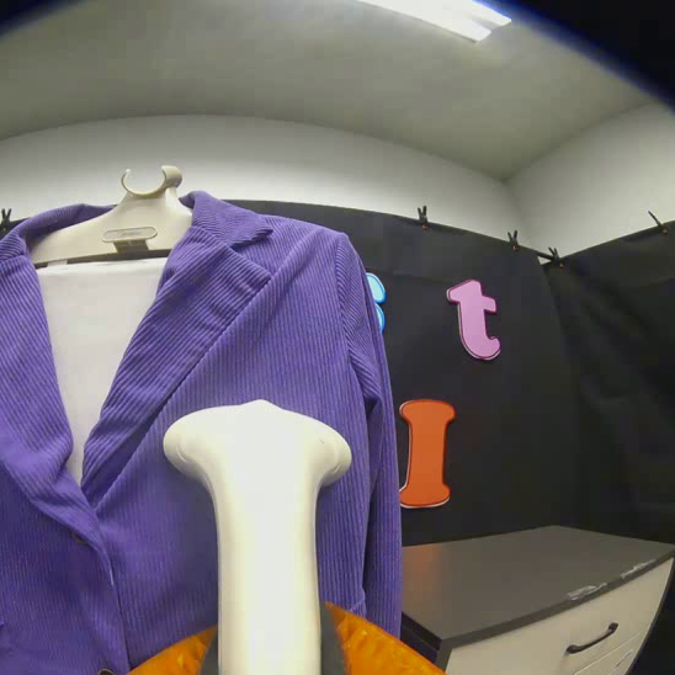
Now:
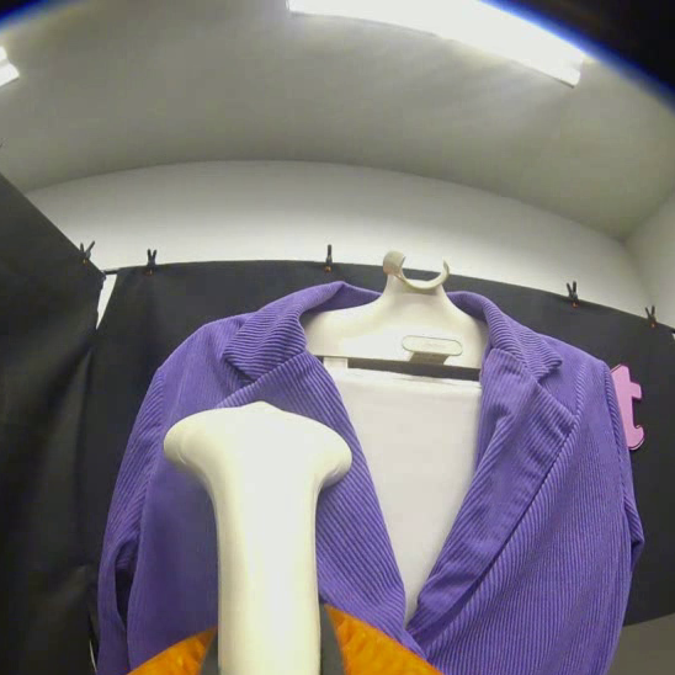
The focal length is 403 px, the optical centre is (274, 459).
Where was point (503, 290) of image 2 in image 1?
[341, 214]
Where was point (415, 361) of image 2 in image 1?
[121, 251]
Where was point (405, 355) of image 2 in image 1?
[112, 247]
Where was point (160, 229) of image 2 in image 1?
[18, 191]
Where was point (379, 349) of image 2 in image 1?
[94, 247]
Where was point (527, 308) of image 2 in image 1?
[369, 230]
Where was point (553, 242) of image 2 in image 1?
[418, 174]
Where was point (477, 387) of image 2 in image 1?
[166, 260]
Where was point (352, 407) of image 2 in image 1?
[50, 291]
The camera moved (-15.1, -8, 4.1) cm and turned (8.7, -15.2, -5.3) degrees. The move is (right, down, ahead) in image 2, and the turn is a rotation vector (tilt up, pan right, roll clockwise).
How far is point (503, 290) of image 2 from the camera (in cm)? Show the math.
Same point in image 1: (341, 214)
Lens distortion: too large to triangulate
Estimated depth ≈ 102.9 cm
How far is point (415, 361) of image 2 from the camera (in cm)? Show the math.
Same point in image 1: (121, 251)
Lens distortion: too large to triangulate
Estimated depth ≈ 30.8 cm
